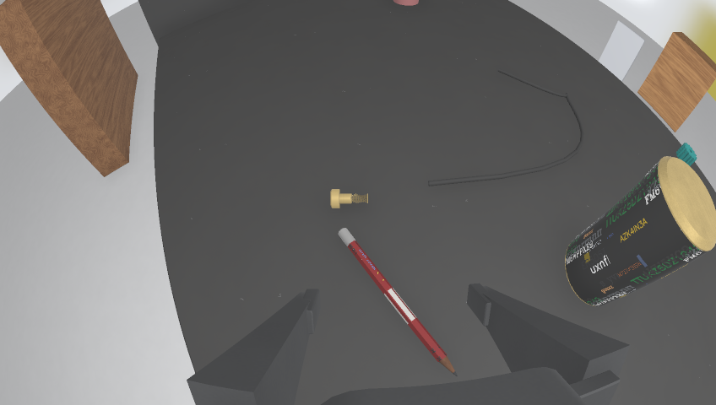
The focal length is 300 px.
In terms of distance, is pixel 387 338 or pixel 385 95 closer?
pixel 387 338

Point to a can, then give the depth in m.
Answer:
[643, 235], 0.119 m

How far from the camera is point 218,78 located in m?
0.34

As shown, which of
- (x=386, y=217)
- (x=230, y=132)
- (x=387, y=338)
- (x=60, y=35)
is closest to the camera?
(x=387, y=338)

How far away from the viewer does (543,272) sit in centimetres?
20.4

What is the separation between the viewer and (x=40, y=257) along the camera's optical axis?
0.82 meters

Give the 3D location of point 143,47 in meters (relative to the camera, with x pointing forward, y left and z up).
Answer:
(1.699, 1.668, 1.203)

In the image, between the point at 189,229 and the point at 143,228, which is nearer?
the point at 189,229

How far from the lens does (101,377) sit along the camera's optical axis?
617 mm

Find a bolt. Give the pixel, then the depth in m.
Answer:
[345, 198], 0.230 m

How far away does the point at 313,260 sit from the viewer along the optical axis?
0.22 m

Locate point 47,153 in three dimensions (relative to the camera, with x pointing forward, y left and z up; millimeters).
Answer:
(1179, 2003, 319)

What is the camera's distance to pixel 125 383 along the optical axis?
622mm

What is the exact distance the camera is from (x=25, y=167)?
113.9cm

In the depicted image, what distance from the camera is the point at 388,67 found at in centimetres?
33.7

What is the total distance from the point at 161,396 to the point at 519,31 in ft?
4.05

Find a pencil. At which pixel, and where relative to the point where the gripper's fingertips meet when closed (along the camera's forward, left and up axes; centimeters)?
[396,300], offset (5.0, -0.7, -1.8)

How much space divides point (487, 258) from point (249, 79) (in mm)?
327

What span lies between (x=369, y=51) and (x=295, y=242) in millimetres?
270

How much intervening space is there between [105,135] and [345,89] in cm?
119.3

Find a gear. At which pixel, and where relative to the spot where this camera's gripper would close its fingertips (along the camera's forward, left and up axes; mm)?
(686, 154), offset (110, -477, 119)
